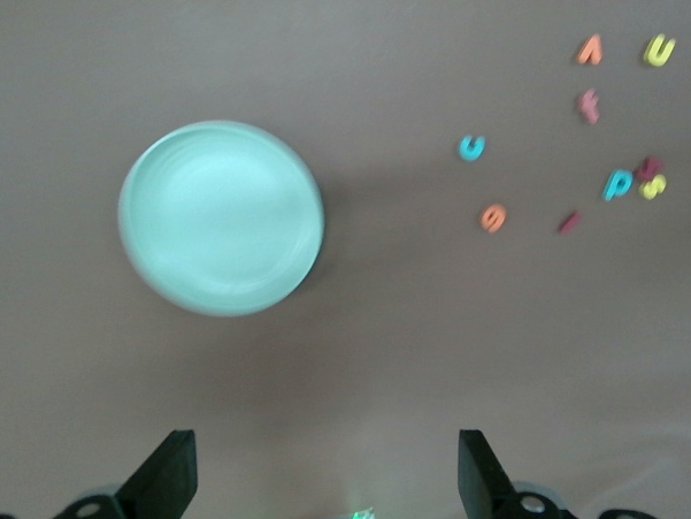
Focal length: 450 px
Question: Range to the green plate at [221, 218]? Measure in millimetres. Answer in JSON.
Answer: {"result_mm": 471}

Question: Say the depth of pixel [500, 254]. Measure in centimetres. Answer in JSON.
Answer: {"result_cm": 52.1}

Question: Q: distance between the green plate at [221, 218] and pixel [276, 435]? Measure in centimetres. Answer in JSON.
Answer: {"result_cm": 29.5}

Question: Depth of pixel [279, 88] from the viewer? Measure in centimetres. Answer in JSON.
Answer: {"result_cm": 44.3}

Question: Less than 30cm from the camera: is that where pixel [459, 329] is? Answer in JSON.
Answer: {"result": false}

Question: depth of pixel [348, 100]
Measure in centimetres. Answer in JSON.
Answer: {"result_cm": 45.2}

